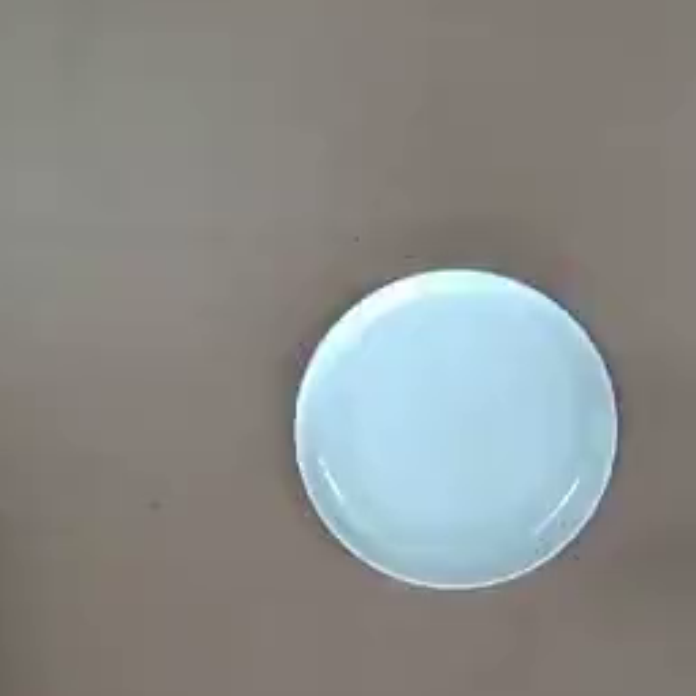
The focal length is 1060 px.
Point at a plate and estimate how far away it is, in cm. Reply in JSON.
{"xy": [455, 403], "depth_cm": 61.1}
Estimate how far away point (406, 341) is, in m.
0.603
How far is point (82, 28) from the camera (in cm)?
57.9
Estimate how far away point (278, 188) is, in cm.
59.6
